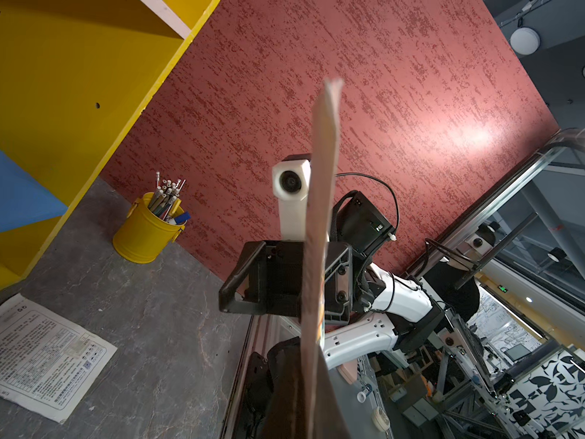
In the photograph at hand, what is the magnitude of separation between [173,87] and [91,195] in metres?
0.305

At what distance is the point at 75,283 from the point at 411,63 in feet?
2.711

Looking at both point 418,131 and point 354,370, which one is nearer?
point 418,131

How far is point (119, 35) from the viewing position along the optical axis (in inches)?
11.08

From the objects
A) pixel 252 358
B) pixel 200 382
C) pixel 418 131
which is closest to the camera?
pixel 200 382

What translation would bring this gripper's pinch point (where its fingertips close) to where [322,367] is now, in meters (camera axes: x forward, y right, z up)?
(-0.018, 0.005, 0.006)

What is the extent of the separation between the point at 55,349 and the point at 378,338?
1.620 feet

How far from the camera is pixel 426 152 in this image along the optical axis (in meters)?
0.664

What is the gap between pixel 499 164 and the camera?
2.193 ft

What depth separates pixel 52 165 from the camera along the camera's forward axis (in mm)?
322

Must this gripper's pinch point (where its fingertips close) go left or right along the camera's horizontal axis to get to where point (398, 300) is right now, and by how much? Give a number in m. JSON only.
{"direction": "right", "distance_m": 0.174}

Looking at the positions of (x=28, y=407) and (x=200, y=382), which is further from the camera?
(x=200, y=382)

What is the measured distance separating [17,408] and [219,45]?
0.679 meters

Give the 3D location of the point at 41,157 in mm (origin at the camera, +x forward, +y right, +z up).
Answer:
(321, -310, 72)

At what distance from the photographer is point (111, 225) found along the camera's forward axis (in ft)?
1.843

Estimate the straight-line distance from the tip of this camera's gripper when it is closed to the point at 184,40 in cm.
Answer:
32.1

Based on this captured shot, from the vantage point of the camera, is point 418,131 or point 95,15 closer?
point 95,15

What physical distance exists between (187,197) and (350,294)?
0.611 m

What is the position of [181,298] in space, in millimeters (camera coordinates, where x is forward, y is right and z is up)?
(560, -244, -163)

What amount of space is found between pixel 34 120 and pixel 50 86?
1.75 inches

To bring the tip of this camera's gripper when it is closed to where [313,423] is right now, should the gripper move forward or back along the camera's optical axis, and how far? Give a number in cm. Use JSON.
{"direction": "back", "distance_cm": 3.5}

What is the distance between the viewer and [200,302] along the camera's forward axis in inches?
23.36

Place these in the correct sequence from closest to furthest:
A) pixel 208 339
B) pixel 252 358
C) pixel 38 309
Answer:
pixel 38 309 → pixel 208 339 → pixel 252 358

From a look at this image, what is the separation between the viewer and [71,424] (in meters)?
0.310

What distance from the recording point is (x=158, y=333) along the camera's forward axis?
468 millimetres

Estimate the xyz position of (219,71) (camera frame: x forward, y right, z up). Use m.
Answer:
(0.619, -0.180, 0.343)

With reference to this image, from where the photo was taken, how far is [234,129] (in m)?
0.658
